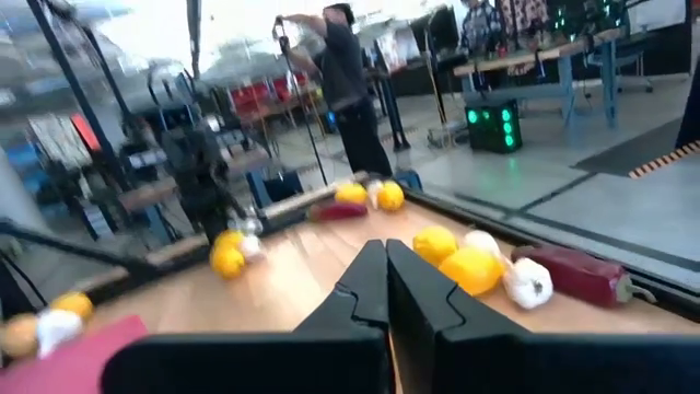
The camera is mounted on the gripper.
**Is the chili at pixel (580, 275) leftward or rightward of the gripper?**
Right

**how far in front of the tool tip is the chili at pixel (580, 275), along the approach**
0.197m

